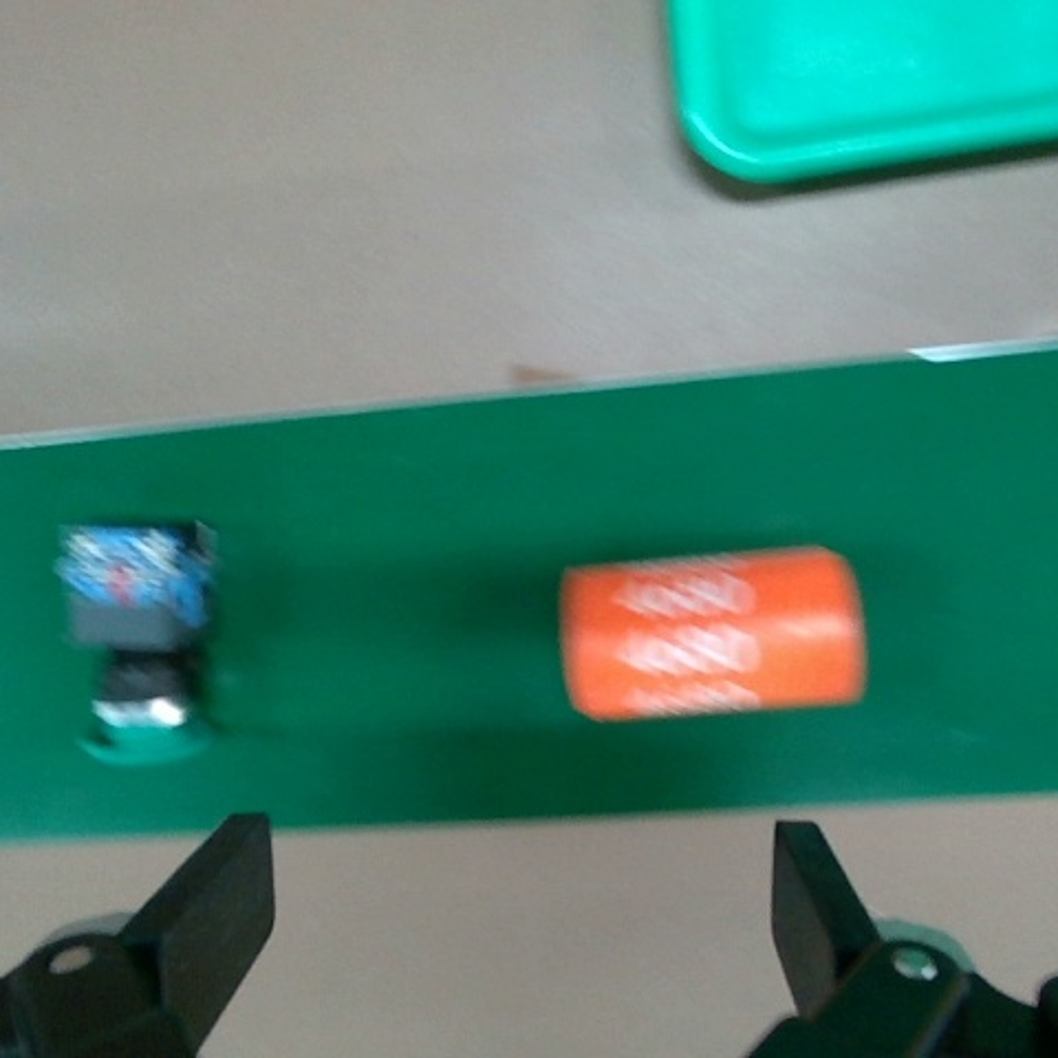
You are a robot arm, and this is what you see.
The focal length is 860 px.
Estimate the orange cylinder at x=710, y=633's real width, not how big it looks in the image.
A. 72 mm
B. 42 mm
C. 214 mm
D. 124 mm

B. 42 mm

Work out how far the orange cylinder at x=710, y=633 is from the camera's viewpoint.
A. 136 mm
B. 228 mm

B. 228 mm

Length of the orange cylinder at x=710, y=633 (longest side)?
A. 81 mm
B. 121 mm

A. 81 mm

